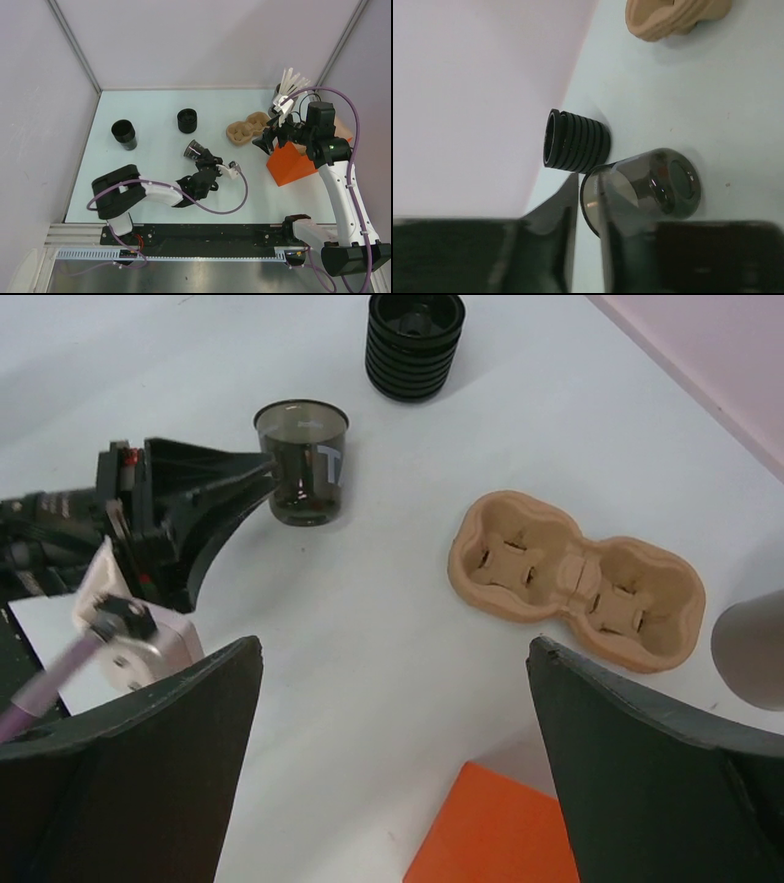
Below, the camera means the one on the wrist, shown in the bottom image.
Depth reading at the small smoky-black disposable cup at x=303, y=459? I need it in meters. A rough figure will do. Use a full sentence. The small smoky-black disposable cup at x=303, y=459 appears at a camera distance of 0.41 m.
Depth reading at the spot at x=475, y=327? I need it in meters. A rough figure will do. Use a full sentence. The spot at x=475, y=327 appears at a camera distance of 0.55 m.
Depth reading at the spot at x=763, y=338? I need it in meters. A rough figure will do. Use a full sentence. The spot at x=763, y=338 appears at a camera distance of 0.47 m.
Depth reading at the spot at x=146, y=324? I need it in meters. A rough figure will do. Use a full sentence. The spot at x=146, y=324 appears at a camera distance of 0.53 m.
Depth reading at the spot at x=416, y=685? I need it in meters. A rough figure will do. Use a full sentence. The spot at x=416, y=685 appears at a camera distance of 0.43 m.
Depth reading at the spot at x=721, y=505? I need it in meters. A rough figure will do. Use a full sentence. The spot at x=721, y=505 appears at a camera distance of 0.50 m.
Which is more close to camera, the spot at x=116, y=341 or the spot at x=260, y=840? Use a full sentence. Measured from the camera, the closer of the spot at x=116, y=341 and the spot at x=260, y=840 is the spot at x=260, y=840.
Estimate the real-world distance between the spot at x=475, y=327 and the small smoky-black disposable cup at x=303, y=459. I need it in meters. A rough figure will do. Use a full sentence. The actual distance between the spot at x=475, y=327 and the small smoky-black disposable cup at x=303, y=459 is close to 0.29 m.
